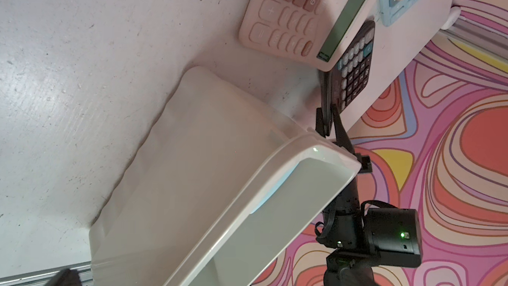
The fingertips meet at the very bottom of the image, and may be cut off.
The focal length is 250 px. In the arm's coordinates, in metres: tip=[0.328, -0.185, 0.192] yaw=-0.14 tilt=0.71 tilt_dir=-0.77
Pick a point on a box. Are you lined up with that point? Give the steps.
Box: at (194, 173)
Spot straight below the gripper: (88, 55)
Offset right in the image ≈ 0.032 m
Offset up in the image ≈ -0.062 m
Image right, in the arm's axes = (cos(yaw), sin(yaw)) = (cos(-0.14), sin(-0.14)) = (0.990, -0.140)
Image up, in the arm's axes = (-sin(yaw), cos(yaw)) = (0.140, 0.990)
Move = offset right × image right + offset up × image up = 0.032 × (0.990, -0.140) + (-0.062) × (0.140, 0.990) = (0.023, -0.066) m
New position = tip + move = (0.328, -0.185) + (0.023, -0.066) = (0.351, -0.251) m
Length of the move = √(0.023² + (-0.066)²) = 0.070 m
Lined up (within 0.02 m)? 0.070 ≥ 0.02, so no
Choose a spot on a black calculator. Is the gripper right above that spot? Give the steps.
Black calculator: at (354, 67)
Spot straight below the gripper: (88, 55)
Offset right in the image ≈ 0.363 m
Offset up in the image ≈ -0.137 m
Image right, in the arm's axes = (cos(yaw), sin(yaw)) = (cos(-0.14), sin(-0.14)) = (0.990, -0.140)
Image up, in the arm's axes = (-sin(yaw), cos(yaw)) = (0.140, 0.990)
Move = offset right × image right + offset up × image up = 0.363 × (0.990, -0.140) + (-0.137) × (0.140, 0.990) = (0.340, -0.186) m
New position = tip + move = (0.328, -0.185) + (0.340, -0.186) = (0.668, -0.371) m
Length of the move = √(0.340² + (-0.186)²) = 0.388 m
Lined up (within 0.02 m)? 0.388 ≥ 0.02, so no
